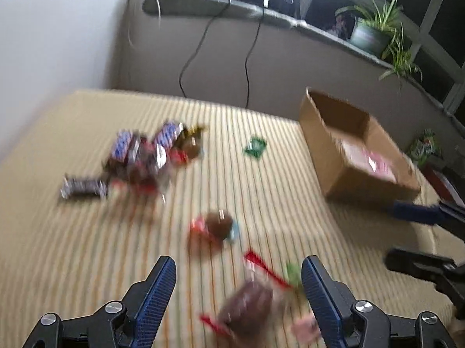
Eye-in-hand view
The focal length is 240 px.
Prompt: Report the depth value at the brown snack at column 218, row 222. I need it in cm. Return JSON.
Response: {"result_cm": 21.7}

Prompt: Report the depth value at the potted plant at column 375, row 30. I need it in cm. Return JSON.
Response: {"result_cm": 56.7}

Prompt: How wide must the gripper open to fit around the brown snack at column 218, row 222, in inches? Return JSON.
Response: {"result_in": 1.0}

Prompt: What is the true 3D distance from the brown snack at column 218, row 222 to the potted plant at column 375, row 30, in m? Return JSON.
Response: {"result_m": 0.832}

